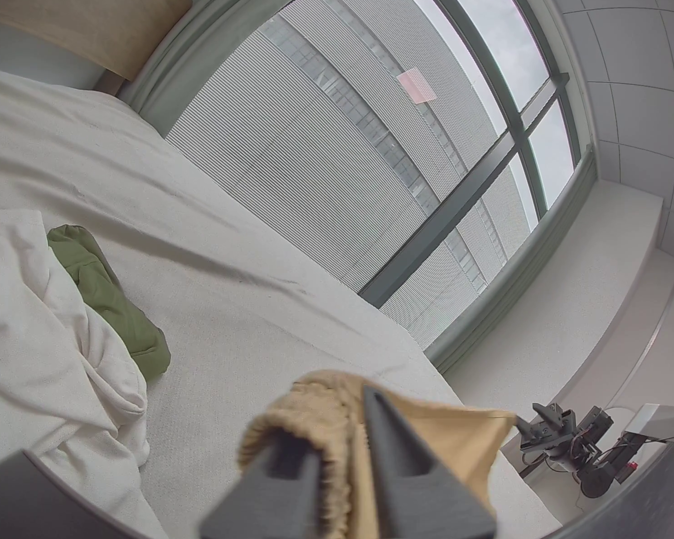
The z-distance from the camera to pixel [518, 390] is 1368mm.
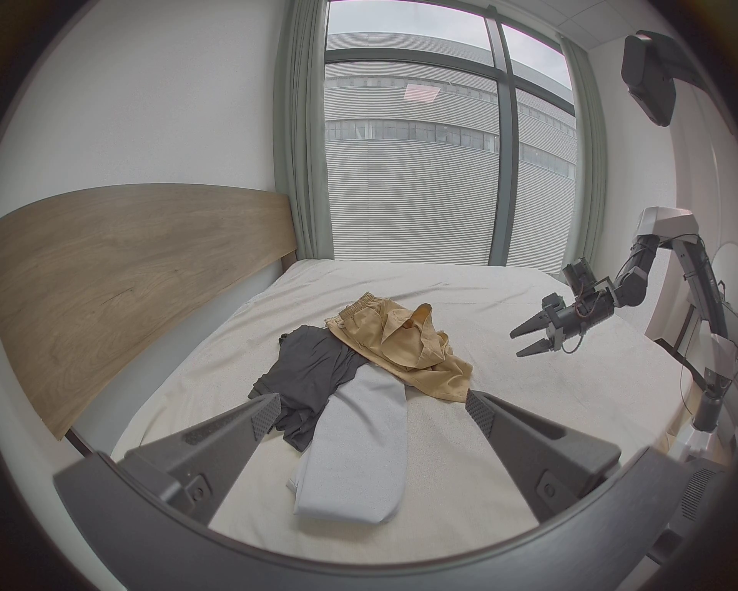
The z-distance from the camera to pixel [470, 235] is 1511mm.
